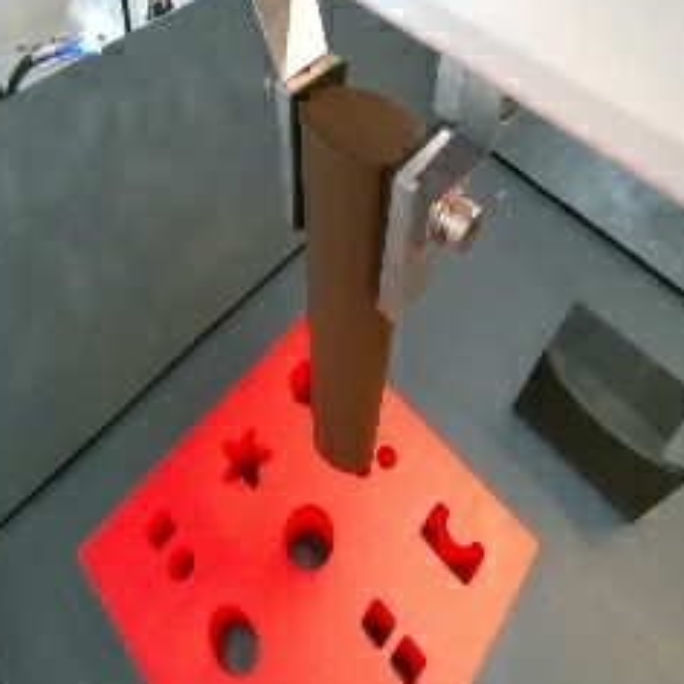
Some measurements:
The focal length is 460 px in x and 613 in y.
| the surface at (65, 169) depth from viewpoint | 36 centimetres |
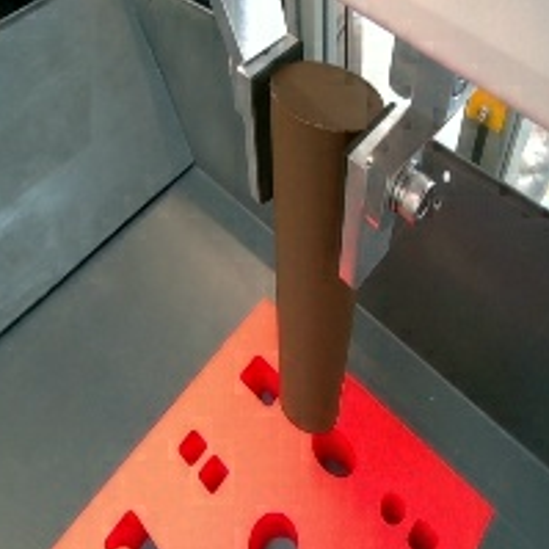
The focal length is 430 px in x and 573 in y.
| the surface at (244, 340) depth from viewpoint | 38 centimetres |
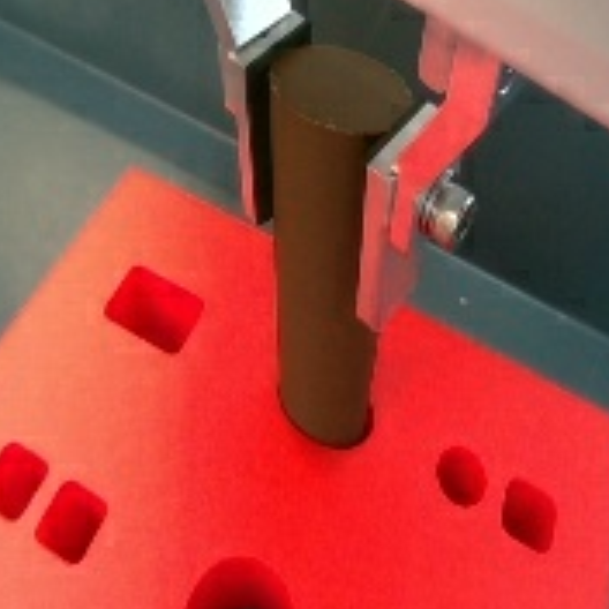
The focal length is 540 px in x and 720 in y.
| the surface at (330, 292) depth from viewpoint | 15 centimetres |
